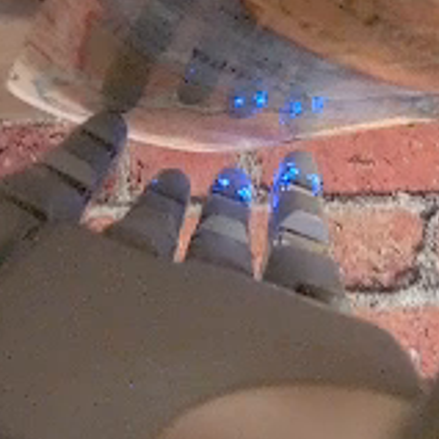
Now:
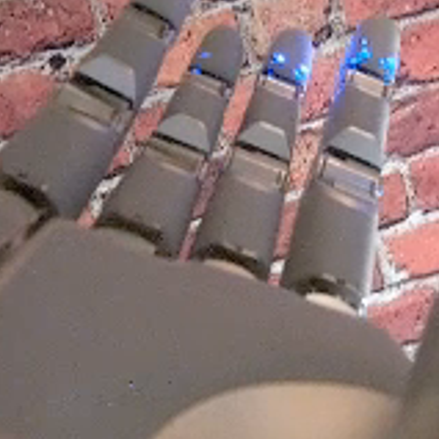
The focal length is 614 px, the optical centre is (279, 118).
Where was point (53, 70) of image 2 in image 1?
hidden
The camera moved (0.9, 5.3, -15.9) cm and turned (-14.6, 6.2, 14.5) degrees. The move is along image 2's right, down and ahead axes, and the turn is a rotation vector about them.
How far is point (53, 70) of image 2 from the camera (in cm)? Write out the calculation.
Match in image 1: hidden, so can't triangulate
Estimated depth ≈ 63.5 cm
